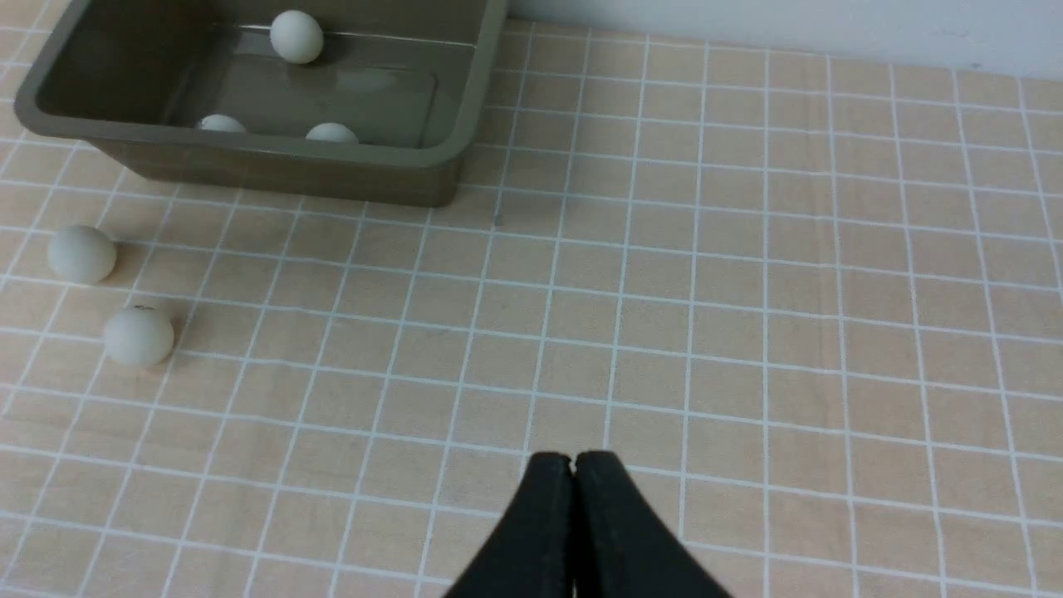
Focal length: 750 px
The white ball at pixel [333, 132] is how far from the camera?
53.7 centimetres
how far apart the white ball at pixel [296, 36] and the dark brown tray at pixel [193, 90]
9.5 centimetres
